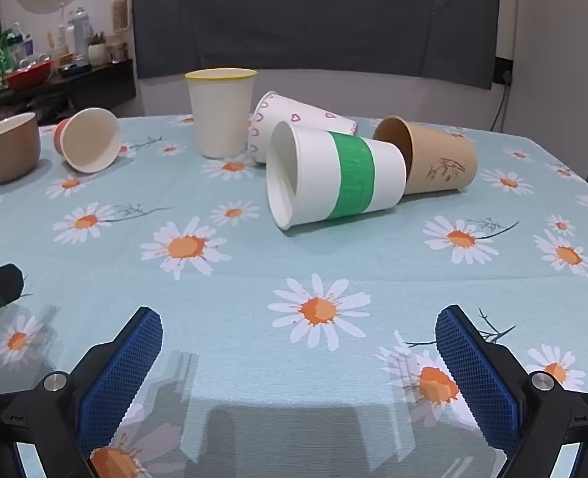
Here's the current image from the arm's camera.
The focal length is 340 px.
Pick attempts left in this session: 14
**Question:** Need the closer of the yellow-rimmed white cup at x=220, y=111 and pixel x=426, y=167 to the camera.
**Answer:** Pixel x=426, y=167.

**Question:** Is the tan mug at x=4, y=147 further away from the camera than the green-banded cup at x=334, y=181?
**Answer:** Yes.

**Question:** Which has the larger depth value, pixel x=133, y=280 or the orange-banded cup at x=91, y=145?
**Answer:** The orange-banded cup at x=91, y=145.

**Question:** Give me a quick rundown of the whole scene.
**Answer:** Several cups sit on a table with a light blue, daisy-patterned cover, some of them lying on their sides. Two dark gripper fingers with blue pads reach in from the bottom corners. Behind the table there's a dark hanging sheet and a cluttered shelf on the left.

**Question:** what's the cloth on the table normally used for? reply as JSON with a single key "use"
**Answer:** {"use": "covering and protecting a table"}

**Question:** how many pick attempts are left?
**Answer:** There are 14 pick attempts left in this session.

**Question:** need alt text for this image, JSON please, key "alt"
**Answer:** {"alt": "Robot gripper facing a group of cups on a floral tablecloth"}

**Question:** Can you tell how far the brown paper cup at x=428, y=161 is from the camera?
**Answer:** 0.252 m.

